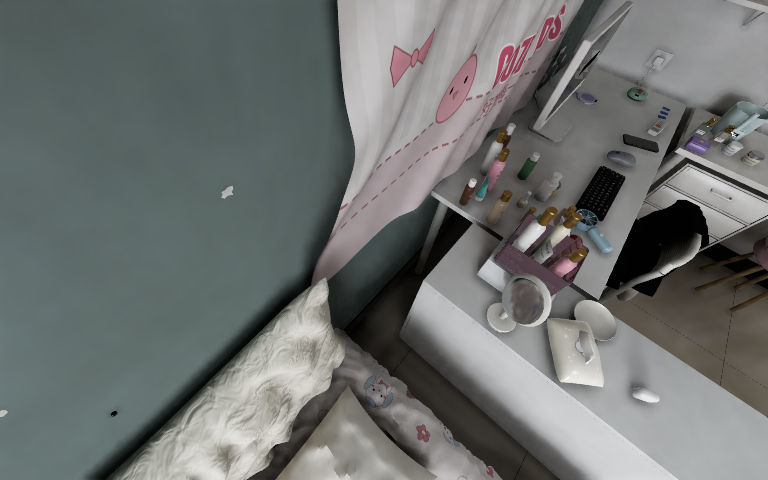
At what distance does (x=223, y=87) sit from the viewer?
12.10 inches

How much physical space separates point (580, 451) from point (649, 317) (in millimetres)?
1213

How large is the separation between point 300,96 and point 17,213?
0.990 feet

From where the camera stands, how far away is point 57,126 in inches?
8.98

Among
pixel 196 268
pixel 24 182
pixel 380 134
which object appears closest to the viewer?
pixel 24 182

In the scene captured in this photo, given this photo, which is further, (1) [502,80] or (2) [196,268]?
(1) [502,80]

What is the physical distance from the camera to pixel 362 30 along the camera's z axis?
387 millimetres

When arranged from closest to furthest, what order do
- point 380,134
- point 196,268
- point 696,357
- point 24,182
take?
1. point 24,182
2. point 196,268
3. point 380,134
4. point 696,357

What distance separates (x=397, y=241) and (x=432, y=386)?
2.518 feet

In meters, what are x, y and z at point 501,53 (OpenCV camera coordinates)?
(0.325, -0.516, 0.788)

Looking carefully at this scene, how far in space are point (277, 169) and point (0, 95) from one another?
0.26 meters

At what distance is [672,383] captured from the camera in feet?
2.59

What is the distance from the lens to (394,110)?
0.52 metres

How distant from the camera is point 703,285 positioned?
1748mm

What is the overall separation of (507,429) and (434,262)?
902 millimetres

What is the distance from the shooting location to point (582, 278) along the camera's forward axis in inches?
36.85

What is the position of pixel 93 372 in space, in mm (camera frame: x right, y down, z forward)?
(-406, 185, 398)

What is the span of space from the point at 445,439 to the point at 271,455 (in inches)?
22.63

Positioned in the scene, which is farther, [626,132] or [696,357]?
[696,357]

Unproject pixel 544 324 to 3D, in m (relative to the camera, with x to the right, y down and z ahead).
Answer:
(0.482, 0.254, 0.855)

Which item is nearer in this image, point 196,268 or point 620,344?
point 196,268

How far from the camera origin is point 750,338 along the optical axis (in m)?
1.65

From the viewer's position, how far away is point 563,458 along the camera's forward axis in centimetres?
106.6
